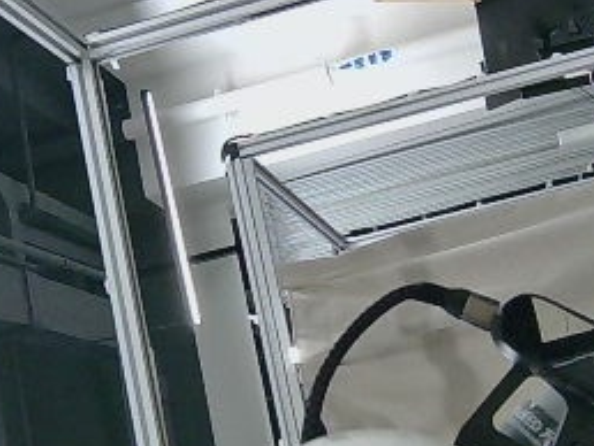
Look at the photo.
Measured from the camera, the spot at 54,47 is 1.36m away.
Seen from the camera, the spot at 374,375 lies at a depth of 1.88m.
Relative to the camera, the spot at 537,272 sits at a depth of 1.81m.
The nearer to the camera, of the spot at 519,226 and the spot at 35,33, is the spot at 35,33.
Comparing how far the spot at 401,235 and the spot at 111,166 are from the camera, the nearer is the spot at 111,166.
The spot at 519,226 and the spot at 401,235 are 0.21m apart.
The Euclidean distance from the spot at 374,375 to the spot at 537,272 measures 0.34m.
